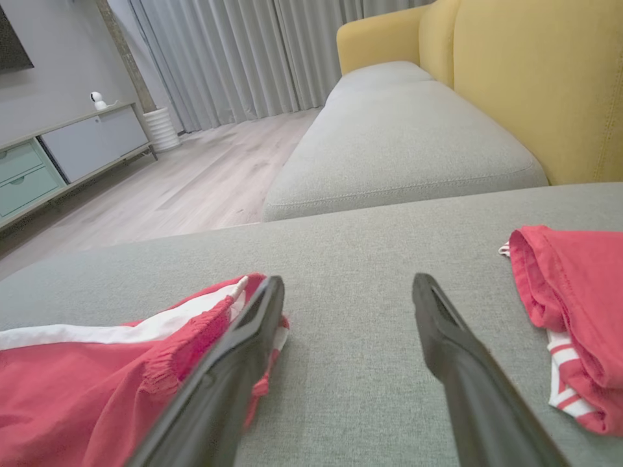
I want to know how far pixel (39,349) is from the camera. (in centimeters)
28.7 centimeters

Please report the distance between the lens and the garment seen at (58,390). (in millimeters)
259 millimeters

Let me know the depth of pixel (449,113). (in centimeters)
81.0 centimeters

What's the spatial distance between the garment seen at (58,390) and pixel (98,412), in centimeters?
7.6 centimeters

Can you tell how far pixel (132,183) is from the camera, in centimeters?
247.3 centimeters

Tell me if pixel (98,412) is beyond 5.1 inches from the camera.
Yes

